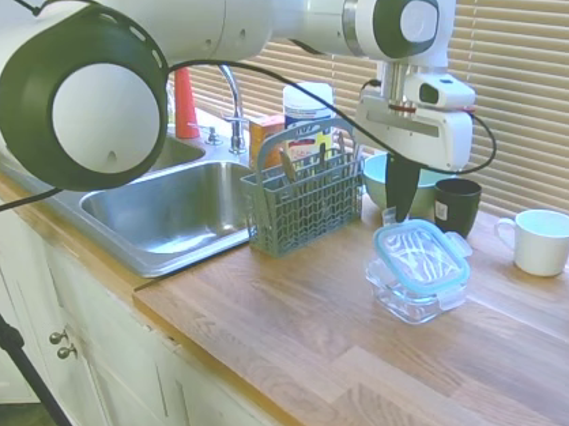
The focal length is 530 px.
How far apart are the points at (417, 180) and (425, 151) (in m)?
0.065
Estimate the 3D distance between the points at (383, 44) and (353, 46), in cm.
4.5
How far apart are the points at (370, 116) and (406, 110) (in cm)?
8.7
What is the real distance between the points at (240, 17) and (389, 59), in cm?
24.1
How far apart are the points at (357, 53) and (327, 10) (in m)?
0.060
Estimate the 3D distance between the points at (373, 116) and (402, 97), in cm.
9.3
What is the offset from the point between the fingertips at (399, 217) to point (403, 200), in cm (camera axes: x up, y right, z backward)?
2.2, 0.3, 2.9
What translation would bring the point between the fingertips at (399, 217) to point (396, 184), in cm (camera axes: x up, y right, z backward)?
4.6, -0.6, 2.5
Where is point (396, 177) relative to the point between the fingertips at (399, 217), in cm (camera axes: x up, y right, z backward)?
5.6, -0.7, 2.7
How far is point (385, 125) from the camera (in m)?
0.760
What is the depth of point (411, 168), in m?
0.746
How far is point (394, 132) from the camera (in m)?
0.750
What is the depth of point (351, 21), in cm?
60.3
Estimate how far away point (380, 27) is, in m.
0.586
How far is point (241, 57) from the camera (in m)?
0.470
